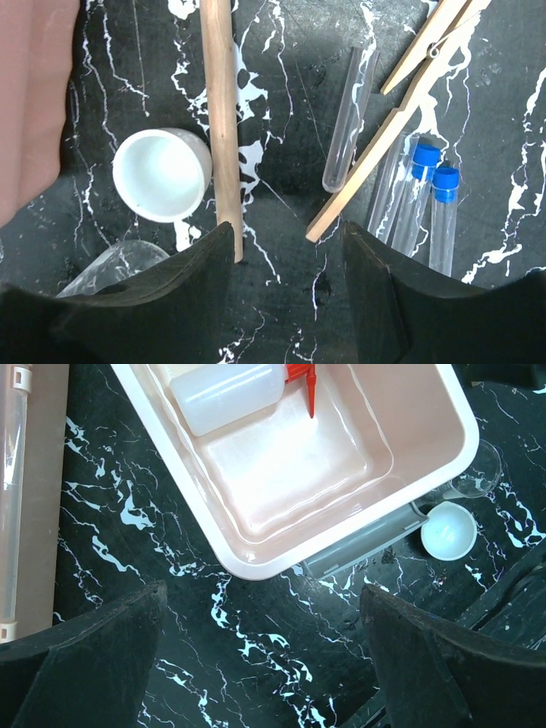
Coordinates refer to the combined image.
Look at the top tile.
### How far must I push the gripper forward so the fingertips line up with the loose thin tube located at (x=348, y=121)? I need it in cm.
5.6 cm forward.

### Estimate how far the loose thin tube located at (x=348, y=121) sits to the left or right of the gripper tips. I need it in cm.
3.9 cm to the right.

